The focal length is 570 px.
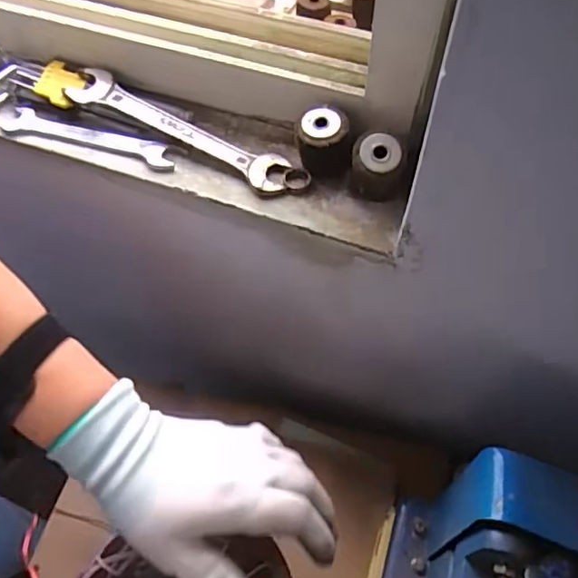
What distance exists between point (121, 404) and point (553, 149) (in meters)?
0.366

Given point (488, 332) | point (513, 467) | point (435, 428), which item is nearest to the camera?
point (513, 467)

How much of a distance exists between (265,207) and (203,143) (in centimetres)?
7.5

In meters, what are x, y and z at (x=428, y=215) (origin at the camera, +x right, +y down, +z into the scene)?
(0.116, -0.061, 0.463)

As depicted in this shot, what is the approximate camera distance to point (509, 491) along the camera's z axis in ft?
1.183

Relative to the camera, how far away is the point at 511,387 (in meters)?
0.536

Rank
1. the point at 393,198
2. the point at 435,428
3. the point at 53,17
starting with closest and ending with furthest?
the point at 393,198 < the point at 53,17 < the point at 435,428

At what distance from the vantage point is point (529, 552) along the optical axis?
1.157 ft

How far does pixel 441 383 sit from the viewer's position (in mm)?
552

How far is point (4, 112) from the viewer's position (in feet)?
1.527

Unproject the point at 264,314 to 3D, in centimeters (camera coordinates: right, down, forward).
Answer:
(-2.2, 2.3, 54.9)

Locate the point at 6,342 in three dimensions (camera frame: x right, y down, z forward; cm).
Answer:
(-16.6, 3.0, 35.4)

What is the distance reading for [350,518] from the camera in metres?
0.582

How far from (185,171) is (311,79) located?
4.72 inches

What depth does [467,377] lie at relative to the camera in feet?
1.781

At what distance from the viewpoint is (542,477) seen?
14.57 inches

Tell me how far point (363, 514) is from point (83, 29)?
50.8 centimetres

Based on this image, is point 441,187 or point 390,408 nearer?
point 441,187

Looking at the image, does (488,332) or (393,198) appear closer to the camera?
(393,198)

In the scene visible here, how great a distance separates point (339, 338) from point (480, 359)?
0.434 ft

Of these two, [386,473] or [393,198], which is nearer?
[393,198]

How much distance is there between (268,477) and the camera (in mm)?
381

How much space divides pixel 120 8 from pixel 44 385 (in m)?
0.306
